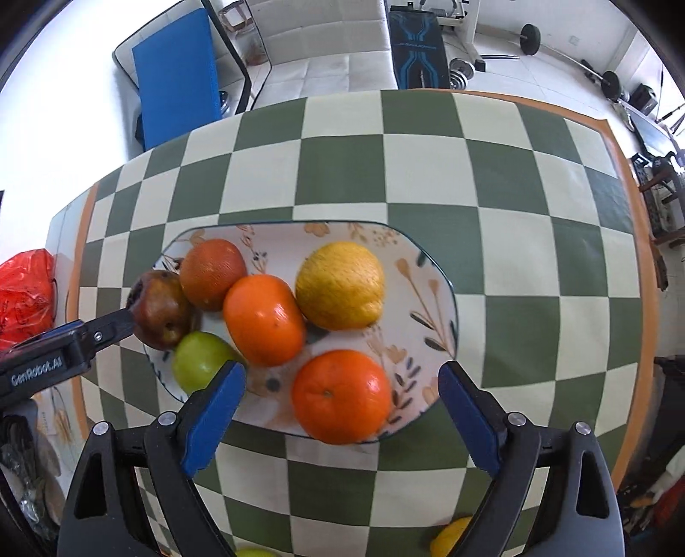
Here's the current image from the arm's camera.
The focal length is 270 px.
Which side of the yellow citrus would I tap, left or right as seen in the image, to move it farther from the brown-red apple?
A: left
B: right
Answer:
A
To move the brown-red apple toward the middle of the image, do I slide it left or right?
A: left
B: right
Answer:
B
